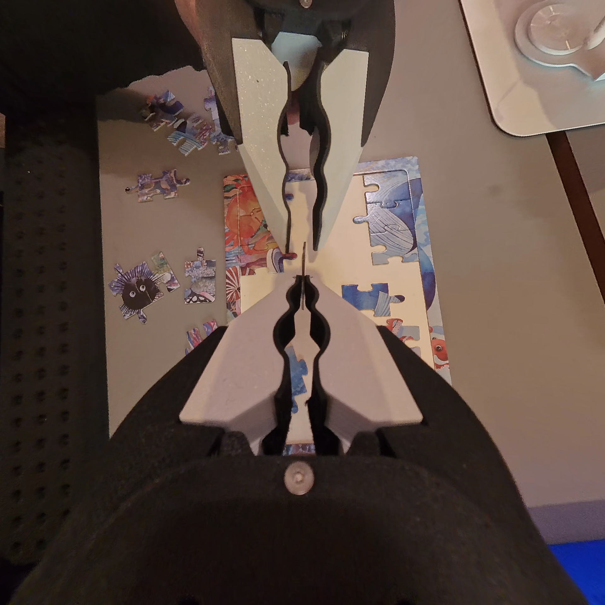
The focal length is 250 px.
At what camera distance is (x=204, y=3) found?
10.8 cm

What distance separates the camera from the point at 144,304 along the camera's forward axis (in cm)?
27.4

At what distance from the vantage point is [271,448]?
0.798ft

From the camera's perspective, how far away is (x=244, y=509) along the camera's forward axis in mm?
45

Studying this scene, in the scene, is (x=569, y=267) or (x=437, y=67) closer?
(x=569, y=267)

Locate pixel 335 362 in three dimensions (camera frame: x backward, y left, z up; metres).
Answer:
(-0.080, -0.010, -0.019)

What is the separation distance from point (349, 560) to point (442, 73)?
42.1cm

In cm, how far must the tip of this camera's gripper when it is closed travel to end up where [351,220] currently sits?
15.1

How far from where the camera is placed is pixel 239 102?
123 mm

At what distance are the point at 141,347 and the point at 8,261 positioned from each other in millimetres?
168

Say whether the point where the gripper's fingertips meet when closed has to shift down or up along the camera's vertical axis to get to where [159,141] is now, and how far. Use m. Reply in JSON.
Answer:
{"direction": "up", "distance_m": 0.178}

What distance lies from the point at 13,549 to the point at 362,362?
0.372 m

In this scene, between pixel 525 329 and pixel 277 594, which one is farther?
pixel 525 329

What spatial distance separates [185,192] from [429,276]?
11.19 inches

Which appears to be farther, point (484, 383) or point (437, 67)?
point (437, 67)

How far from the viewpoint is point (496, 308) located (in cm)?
24.9

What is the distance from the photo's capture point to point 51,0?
0.646 feet

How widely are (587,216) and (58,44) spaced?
0.520 meters

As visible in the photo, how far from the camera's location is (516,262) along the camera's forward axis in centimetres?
25.4

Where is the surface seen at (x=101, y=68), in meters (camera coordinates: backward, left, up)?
(-0.240, 0.190, 0.221)

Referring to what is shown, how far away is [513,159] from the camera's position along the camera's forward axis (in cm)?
27.0

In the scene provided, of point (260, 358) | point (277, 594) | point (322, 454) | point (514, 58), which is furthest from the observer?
point (514, 58)

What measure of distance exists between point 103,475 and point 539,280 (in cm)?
34.3

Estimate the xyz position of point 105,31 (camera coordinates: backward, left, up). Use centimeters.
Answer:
(-21.2, 16.5, 22.7)

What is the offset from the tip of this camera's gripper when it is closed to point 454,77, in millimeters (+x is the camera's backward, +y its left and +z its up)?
(-136, -172, 241)

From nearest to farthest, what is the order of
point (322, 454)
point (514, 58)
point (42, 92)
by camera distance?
1. point (322, 454)
2. point (42, 92)
3. point (514, 58)

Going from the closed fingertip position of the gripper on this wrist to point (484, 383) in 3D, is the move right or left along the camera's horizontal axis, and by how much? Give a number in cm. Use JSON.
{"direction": "right", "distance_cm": 17.1}
